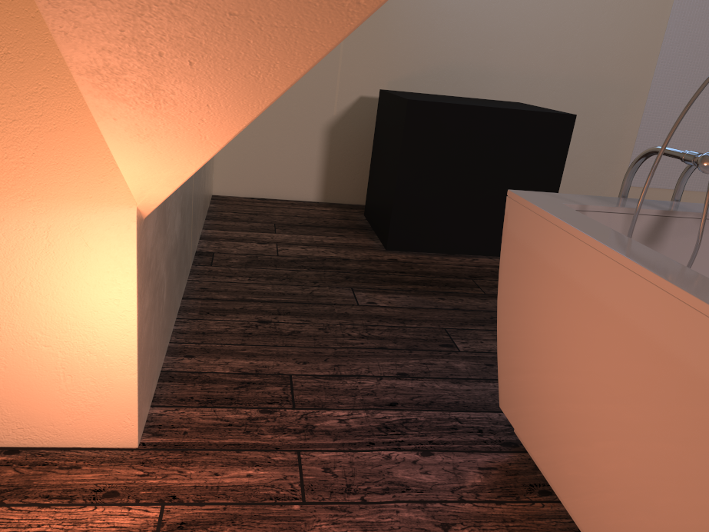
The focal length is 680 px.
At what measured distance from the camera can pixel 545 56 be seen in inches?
175

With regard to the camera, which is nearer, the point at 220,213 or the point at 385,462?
the point at 385,462

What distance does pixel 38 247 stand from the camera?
4.68 feet

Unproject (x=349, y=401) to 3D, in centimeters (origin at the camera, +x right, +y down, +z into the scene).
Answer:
(-1, 39, 197)

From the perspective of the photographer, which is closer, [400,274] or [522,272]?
[522,272]

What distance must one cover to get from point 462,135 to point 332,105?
4.05 ft

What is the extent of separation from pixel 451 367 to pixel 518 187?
157cm

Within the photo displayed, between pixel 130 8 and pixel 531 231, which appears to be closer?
pixel 130 8

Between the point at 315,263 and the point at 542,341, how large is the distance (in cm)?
181

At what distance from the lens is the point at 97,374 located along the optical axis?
155 cm

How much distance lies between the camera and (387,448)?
1752 mm

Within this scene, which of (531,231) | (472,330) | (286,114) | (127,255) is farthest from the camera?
(286,114)

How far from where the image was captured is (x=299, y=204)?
442cm

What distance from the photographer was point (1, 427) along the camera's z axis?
1575 millimetres

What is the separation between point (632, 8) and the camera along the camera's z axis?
4422mm

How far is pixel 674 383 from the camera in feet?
3.45

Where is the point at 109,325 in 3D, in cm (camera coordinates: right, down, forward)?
(-55, 13, 151)

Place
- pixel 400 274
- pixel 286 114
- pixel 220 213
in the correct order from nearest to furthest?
pixel 400 274 → pixel 220 213 → pixel 286 114

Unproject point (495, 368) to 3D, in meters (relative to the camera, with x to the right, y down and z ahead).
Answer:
(0.47, 0.35, 2.28)

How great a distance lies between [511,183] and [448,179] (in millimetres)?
332

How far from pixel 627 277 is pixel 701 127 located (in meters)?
4.15

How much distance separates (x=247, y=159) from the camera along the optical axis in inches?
173

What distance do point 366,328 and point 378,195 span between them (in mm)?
1511
